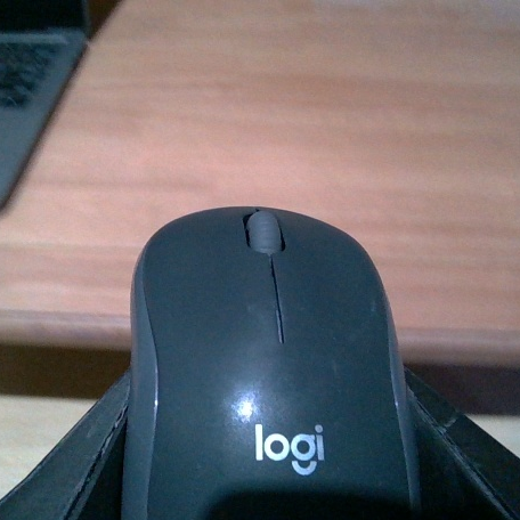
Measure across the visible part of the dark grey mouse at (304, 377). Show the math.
Physical size ≈ 5.0 cm
Opposite edges: (132, 377), (403, 377)
Apparent size = 403 − 132 = 271 px
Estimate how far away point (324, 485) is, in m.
0.070
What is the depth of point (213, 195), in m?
0.249
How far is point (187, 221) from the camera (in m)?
0.106
